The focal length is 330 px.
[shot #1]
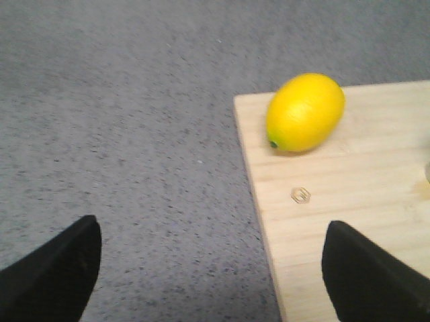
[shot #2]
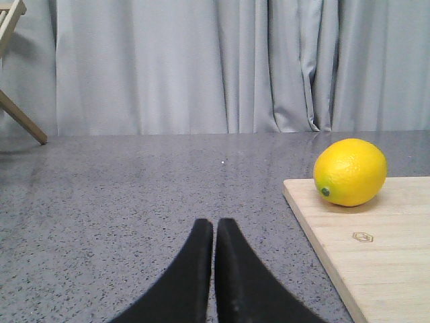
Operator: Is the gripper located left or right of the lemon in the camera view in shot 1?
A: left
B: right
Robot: A
